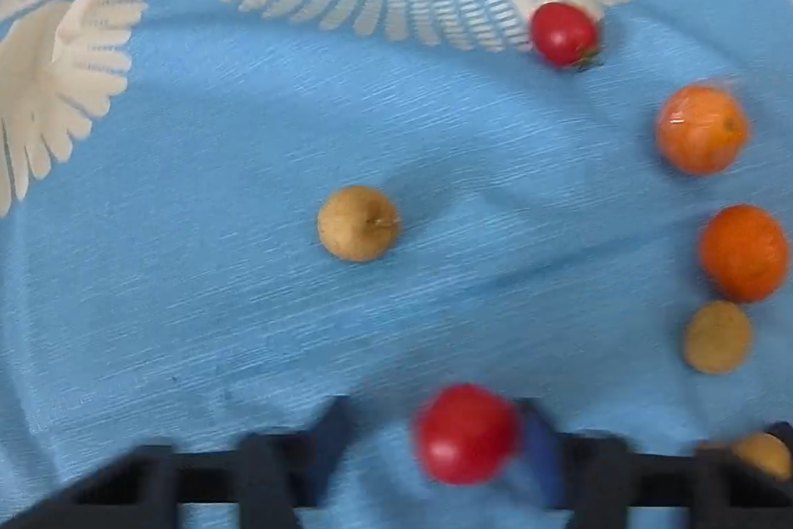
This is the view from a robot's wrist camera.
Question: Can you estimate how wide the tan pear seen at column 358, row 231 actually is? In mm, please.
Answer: I'd estimate 26mm.

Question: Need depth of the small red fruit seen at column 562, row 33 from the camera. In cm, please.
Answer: Approximately 19.4cm.

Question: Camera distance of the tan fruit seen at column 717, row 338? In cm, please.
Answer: Around 15.8cm.

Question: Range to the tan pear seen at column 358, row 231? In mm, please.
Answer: The tan pear seen at column 358, row 231 sits about 161mm away.

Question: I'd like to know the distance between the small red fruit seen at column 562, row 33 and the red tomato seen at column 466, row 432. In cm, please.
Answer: Just about 16.3cm.

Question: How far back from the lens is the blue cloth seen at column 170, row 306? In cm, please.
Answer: The blue cloth seen at column 170, row 306 sits about 16.8cm away.

